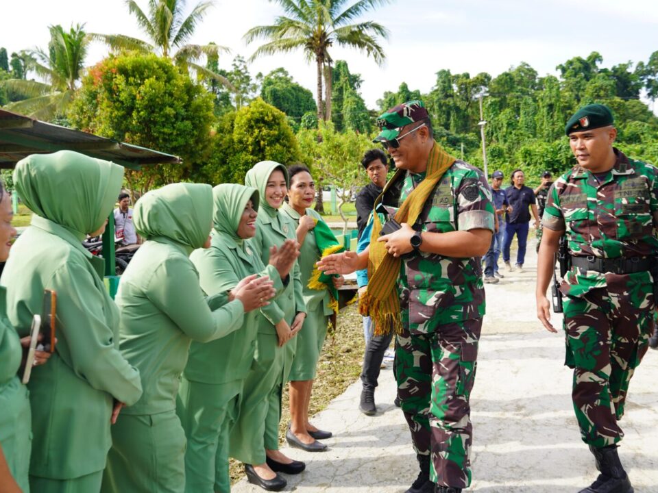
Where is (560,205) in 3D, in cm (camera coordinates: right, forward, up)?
(142, 344, 25)

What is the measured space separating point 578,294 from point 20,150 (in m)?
6.80

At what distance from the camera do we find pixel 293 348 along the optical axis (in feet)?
11.9

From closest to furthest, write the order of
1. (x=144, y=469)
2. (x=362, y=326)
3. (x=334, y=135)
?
(x=144, y=469)
(x=362, y=326)
(x=334, y=135)

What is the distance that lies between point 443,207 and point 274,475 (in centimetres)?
186

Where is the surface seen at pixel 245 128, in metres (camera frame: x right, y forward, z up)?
(-2.83, 18.97, 3.99)

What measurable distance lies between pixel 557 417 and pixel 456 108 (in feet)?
203

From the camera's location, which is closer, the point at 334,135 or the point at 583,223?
the point at 583,223

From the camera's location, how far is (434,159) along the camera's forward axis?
305 centimetres

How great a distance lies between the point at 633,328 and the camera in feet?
10.5

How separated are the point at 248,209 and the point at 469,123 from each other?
6364 centimetres

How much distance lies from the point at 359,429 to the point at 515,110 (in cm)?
5926

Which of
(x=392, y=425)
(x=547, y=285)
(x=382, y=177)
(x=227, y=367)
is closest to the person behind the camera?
(x=227, y=367)

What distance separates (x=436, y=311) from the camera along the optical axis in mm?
2925

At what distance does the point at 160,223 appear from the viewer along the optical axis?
2.38 metres

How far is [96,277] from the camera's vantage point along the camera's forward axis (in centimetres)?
195

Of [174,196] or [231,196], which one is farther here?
[231,196]

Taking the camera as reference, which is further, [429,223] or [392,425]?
[392,425]

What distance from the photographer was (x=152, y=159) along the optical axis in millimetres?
8599

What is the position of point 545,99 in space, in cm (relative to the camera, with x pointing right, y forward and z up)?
(1859, 4822, 1264)

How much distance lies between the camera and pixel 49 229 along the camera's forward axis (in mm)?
1892

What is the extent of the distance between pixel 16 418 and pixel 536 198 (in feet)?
37.6

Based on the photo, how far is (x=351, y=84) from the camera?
61364mm
